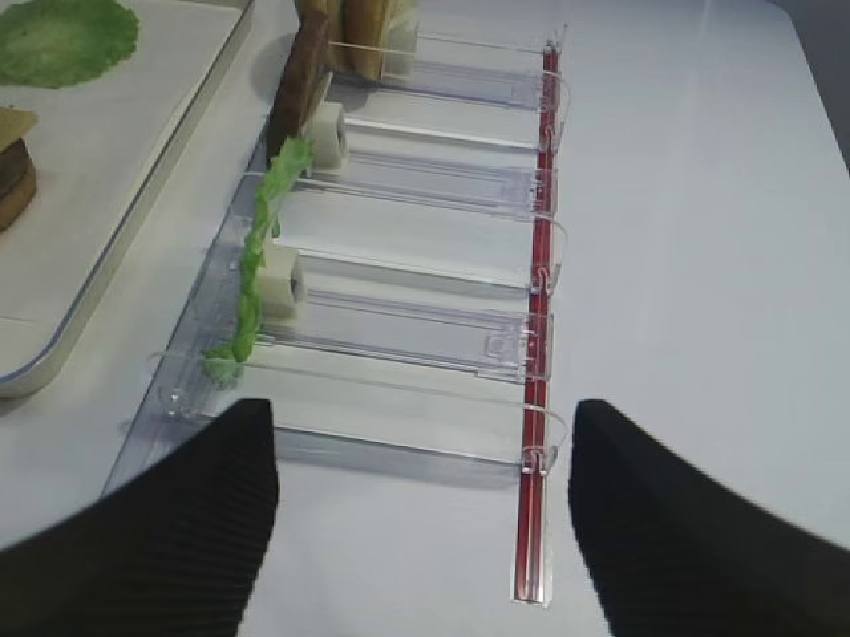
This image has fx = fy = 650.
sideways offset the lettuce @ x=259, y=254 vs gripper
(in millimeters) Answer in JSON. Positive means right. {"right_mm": -61}
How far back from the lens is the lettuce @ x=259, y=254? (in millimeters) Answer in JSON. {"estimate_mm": 239}
